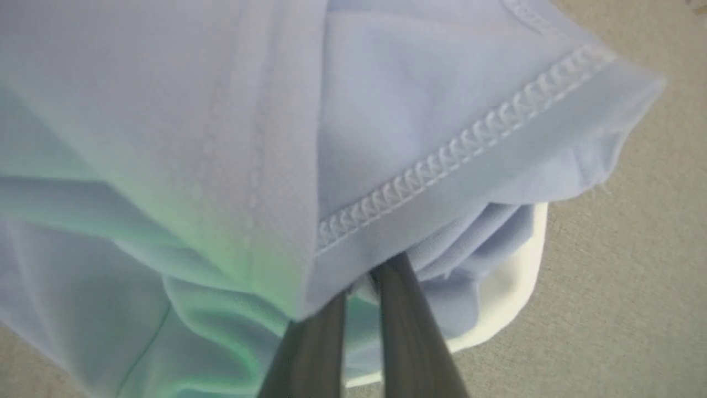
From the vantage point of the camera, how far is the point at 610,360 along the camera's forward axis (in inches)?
5.67

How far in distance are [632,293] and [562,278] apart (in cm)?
5.2

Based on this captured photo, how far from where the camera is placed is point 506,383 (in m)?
0.136

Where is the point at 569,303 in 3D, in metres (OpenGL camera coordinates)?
(0.116, -0.062, -0.138)

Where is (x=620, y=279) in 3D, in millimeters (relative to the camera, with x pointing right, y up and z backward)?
(149, -51, -142)

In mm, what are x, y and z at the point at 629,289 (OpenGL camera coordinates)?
(157, -58, -144)

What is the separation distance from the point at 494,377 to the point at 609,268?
8.6 centimetres

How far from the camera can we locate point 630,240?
14.3 centimetres

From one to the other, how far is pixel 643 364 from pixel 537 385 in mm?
76

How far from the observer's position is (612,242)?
0.141 meters

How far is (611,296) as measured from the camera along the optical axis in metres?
0.142

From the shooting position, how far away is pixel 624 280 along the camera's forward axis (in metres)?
0.143

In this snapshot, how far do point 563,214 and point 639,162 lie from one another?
6.0 centimetres

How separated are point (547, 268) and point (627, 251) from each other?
0.054m

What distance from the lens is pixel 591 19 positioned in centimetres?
13.9

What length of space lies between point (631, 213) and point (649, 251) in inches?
1.08

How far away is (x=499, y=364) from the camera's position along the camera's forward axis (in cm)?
13.5

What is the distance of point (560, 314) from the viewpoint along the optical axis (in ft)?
0.451
